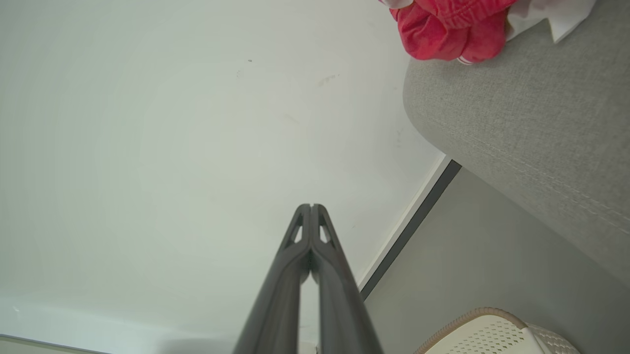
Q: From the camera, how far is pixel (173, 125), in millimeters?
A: The depth is 546 millimeters.
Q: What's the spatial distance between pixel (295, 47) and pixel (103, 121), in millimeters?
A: 460 millimeters
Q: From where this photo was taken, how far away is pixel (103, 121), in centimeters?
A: Around 53.0 centimeters.
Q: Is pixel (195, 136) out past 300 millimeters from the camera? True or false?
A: true
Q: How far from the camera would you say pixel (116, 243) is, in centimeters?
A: It's 70.6 centimeters away.
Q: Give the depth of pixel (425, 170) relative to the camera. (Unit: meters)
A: 0.649 meters or so.
